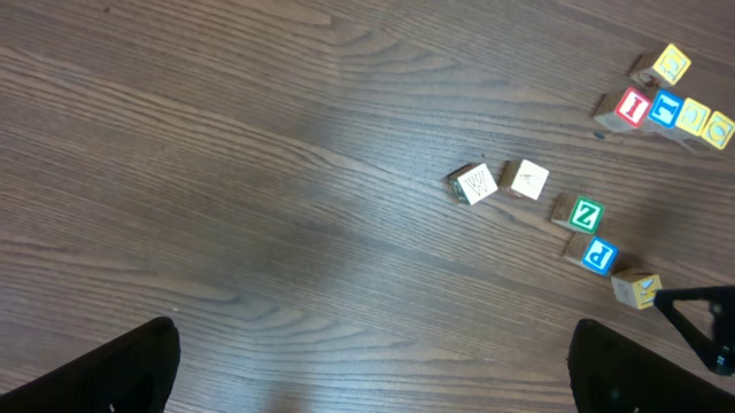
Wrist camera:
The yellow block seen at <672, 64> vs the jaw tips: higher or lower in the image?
higher
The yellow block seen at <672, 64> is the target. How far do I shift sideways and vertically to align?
11.6 inches to the right; 1.5 inches up
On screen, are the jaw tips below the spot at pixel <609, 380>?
no
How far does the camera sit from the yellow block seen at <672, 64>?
14.1 inches
